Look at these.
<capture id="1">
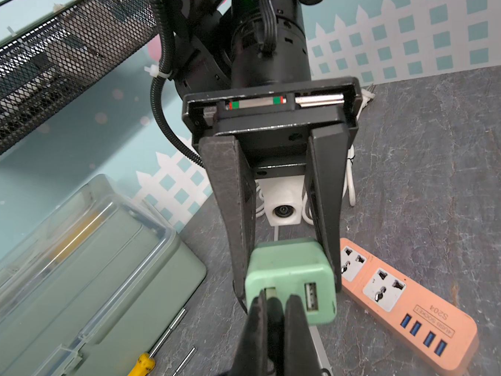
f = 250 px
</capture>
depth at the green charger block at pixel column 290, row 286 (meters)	0.109
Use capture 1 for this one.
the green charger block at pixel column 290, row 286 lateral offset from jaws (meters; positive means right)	0.006
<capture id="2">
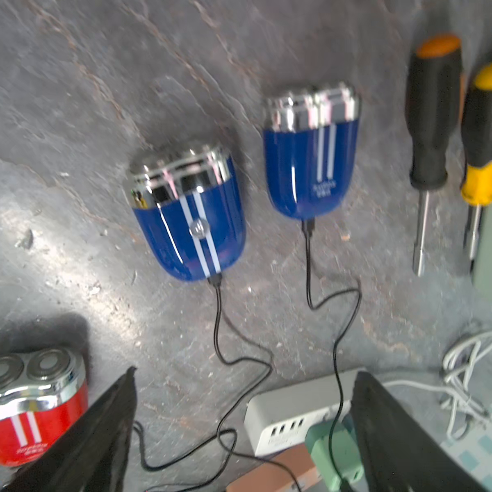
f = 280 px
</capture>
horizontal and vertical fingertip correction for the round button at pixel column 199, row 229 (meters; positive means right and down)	[-0.022, -0.029]
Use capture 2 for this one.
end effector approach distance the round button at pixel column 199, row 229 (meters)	0.065
